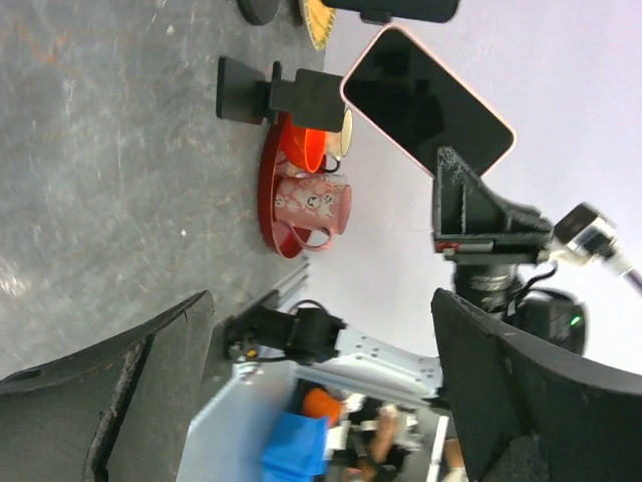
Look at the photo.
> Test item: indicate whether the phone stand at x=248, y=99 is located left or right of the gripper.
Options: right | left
left
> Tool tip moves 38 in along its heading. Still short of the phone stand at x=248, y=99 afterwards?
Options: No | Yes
No
